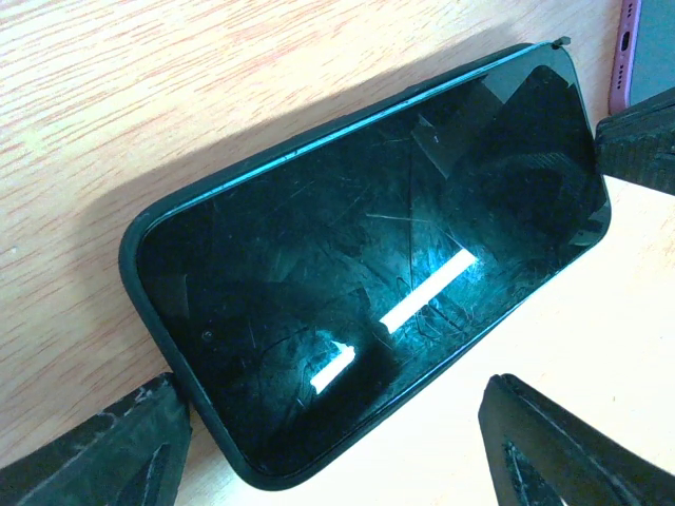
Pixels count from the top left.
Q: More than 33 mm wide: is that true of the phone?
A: yes
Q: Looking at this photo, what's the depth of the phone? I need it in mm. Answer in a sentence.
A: The camera is 111 mm from the phone.
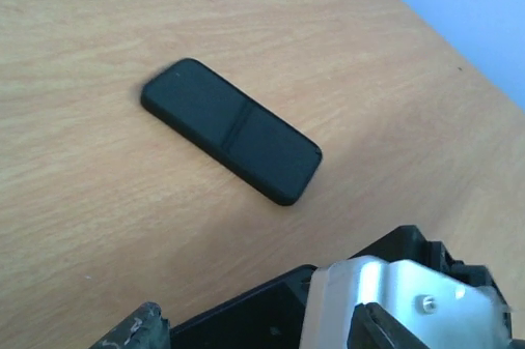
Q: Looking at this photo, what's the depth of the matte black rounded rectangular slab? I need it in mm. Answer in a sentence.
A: The camera is 325 mm from the matte black rounded rectangular slab.
